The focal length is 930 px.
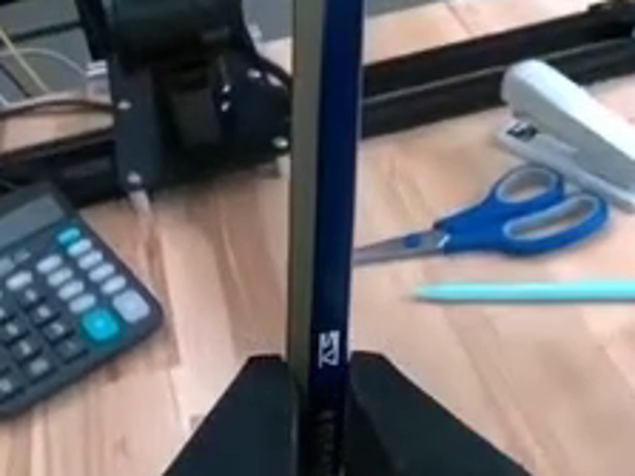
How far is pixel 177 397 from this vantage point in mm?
509

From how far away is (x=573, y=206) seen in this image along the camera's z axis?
588mm

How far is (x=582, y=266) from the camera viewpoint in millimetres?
555

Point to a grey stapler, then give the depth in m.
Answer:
[585,138], 0.601 m

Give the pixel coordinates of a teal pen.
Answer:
[550,289]

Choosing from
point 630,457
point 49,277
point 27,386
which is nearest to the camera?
point 630,457

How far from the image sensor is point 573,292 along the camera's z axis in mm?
537

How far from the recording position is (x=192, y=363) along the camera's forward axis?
52.9 cm

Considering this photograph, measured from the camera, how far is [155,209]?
0.654m

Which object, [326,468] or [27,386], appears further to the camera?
[27,386]

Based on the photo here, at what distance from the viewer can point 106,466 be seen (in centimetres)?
47.7

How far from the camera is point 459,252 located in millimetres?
578

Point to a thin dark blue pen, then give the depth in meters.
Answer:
(317, 66), 0.089 meters

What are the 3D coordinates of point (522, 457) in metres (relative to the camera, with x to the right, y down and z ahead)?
(0.098, 0.106, 0.456)

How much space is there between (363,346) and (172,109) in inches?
8.85

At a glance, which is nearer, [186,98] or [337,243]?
[337,243]

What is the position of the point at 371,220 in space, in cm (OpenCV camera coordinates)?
(3.4, -1.1, 61.2)

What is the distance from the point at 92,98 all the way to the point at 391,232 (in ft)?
1.030

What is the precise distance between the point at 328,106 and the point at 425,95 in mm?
623
